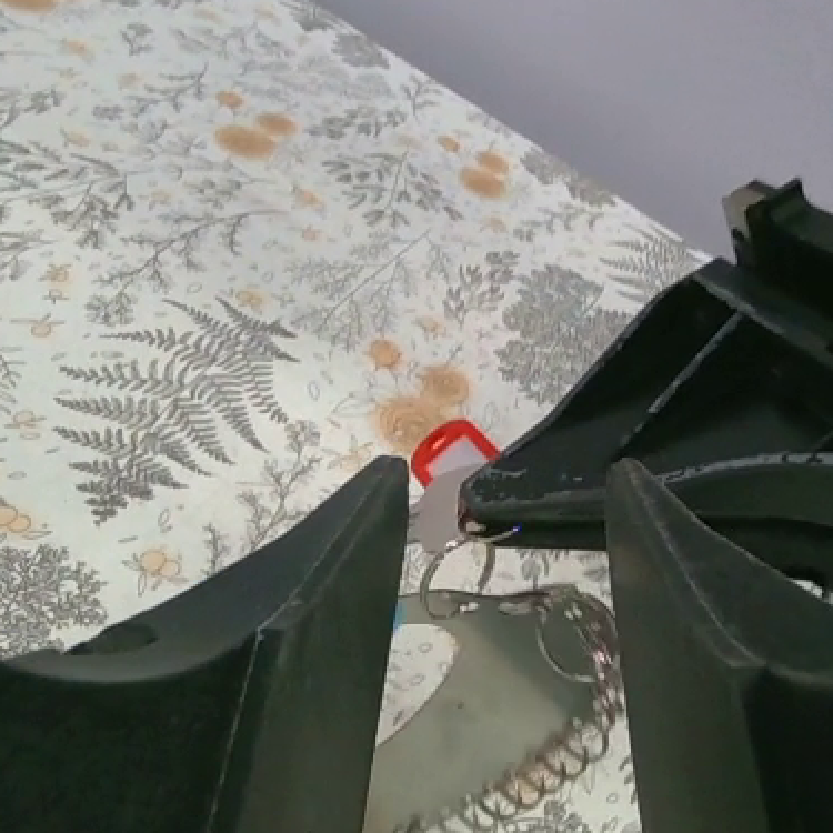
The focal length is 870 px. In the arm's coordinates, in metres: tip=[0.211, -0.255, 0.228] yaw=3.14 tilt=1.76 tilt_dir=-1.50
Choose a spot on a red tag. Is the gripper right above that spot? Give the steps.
Red tag: at (456, 443)
Spot straight below the gripper: below the picture
Offset right in the picture ≈ 0.011 m
Offset up in the picture ≈ 0.073 m
Picture right, in the arm's axes = (cos(yaw), sin(yaw)) = (cos(3.14), sin(3.14)) = (-1.000, 0.002)
Picture up, in the arm's axes = (-sin(yaw), cos(yaw)) = (-0.002, -1.000)
Move = offset right × picture right + offset up × picture up = 0.011 × (-1.000, 0.002) + 0.073 × (-0.002, -1.000) = (-0.011, -0.073) m
Target = tip + move = (0.211, -0.255) + (-0.011, -0.073) = (0.200, -0.328) m
Distance to move = √((-0.011)² + (-0.073)²) = 0.074 m
Lined up (within 0.02 m)? 0.074 ≥ 0.02, so no
